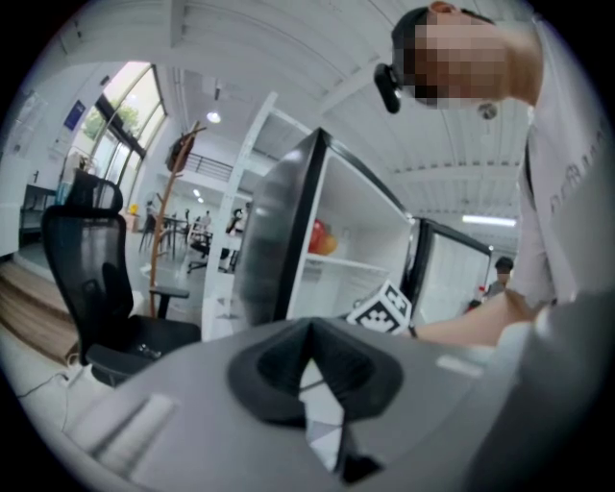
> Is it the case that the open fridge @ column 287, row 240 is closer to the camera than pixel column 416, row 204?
yes
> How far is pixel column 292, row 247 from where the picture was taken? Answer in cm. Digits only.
17
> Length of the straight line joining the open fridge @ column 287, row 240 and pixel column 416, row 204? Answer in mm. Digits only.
4370
